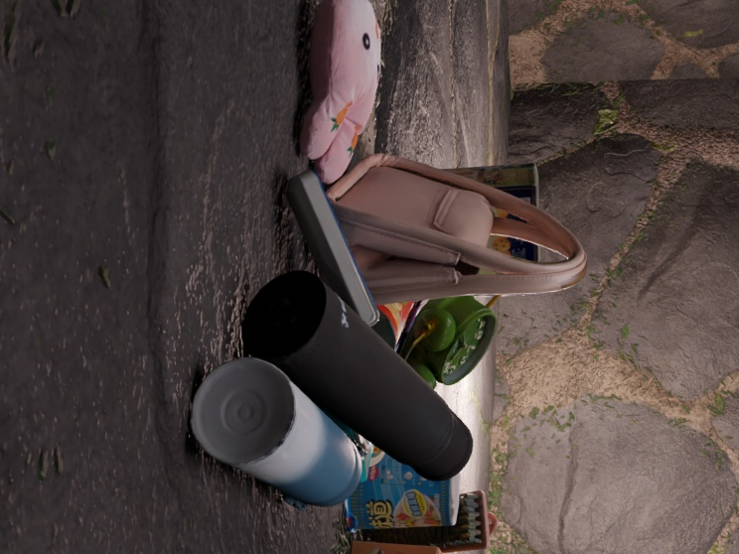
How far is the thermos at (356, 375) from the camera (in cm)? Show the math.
Edge pixels: (254, 296), (472, 453)
Physical size parallel to the image plane: about 20.4 cm
Size in pixels = sqrt((472 - 254)^2 + (453 - 296)^2) = 269 px
Focal length: about 910 px
Distance = focal length * physical size / size in pixels = 910 * 20.4 / 269 = 69.0 cm
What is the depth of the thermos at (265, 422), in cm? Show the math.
Edge pixels: (197, 388), (361, 475)
Physical size parallel to the image plane: about 12.7 cm
Size in pixels = sqrt((361 - 197)^2 + (475 - 388)^2) = 186 px
Distance = focal length * physical size / size in pixels = 910 * 12.7 / 186 = 62.1 cm
